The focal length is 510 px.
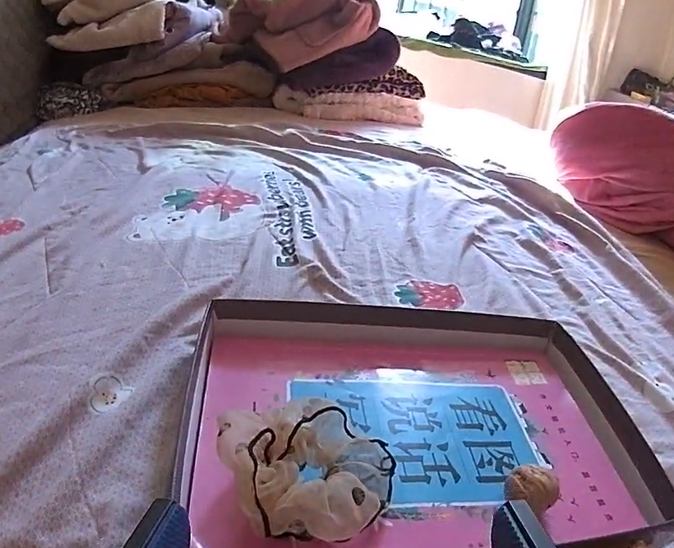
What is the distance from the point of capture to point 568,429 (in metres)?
0.341

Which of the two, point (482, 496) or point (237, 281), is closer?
point (482, 496)

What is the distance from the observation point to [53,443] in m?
0.265

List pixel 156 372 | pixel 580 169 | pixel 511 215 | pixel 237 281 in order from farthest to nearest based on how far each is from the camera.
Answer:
pixel 580 169, pixel 511 215, pixel 237 281, pixel 156 372

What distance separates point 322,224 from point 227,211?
11.4cm

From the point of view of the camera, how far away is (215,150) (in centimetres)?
79.6

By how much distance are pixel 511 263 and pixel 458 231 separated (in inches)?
3.32

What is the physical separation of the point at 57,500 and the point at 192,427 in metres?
0.094

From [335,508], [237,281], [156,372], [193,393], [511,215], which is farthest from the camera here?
[511,215]

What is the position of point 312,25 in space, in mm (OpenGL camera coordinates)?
(-60, 615, -1144)

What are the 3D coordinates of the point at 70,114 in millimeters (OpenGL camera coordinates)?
(-648, 422, -1095)

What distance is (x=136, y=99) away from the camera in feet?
3.825

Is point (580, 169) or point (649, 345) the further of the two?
point (580, 169)

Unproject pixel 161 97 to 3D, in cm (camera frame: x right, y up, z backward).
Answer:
(-43.1, 45.6, -117.0)

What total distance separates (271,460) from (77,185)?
0.542 meters

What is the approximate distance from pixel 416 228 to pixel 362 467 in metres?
0.399

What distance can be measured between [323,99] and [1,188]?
0.794 meters

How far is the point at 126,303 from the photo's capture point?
411mm

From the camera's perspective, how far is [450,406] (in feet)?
1.152

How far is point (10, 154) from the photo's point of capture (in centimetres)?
72.5

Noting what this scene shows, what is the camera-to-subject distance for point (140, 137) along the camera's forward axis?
2.764 feet

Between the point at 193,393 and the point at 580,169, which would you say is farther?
the point at 580,169

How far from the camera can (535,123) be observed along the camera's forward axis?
9.702 feet
